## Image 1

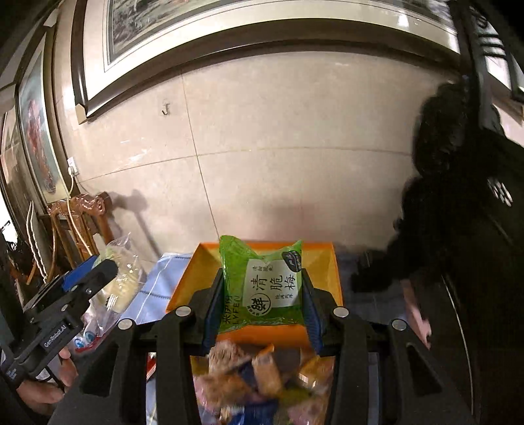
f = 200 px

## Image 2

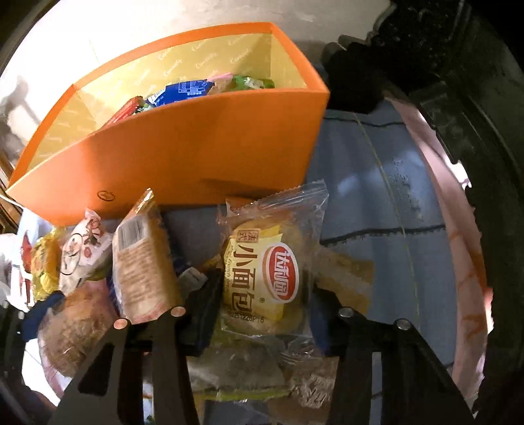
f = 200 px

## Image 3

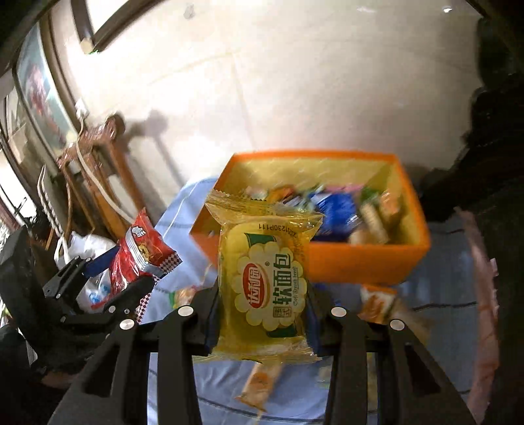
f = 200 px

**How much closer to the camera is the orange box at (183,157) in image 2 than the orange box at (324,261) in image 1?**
35.1 cm

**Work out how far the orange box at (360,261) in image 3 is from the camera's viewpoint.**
around 24.7 cm

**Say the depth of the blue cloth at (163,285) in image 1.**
around 52.7 cm

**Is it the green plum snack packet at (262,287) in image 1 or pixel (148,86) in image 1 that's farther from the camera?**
pixel (148,86) in image 1

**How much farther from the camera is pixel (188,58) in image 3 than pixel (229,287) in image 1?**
19.6 cm

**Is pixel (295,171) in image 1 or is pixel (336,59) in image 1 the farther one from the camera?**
pixel (295,171) in image 1

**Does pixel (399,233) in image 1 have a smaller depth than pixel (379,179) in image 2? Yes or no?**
no

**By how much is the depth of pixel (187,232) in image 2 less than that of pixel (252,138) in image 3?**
26.0 cm

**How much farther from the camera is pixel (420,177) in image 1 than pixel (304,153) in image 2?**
13.4 cm

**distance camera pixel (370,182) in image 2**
around 19.9 cm

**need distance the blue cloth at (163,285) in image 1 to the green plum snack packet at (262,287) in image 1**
around 53.7 cm

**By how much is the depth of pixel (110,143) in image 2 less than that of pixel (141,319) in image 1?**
33.2 cm

